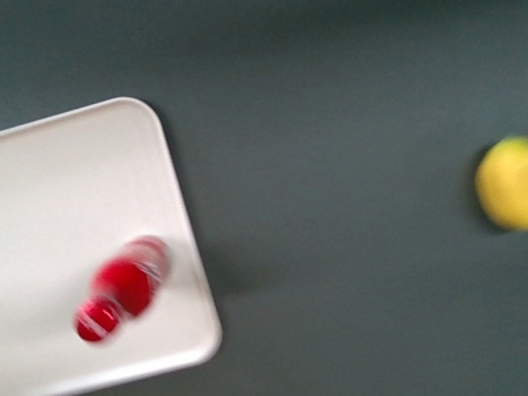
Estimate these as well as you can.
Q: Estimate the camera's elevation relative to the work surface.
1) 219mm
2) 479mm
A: 2)
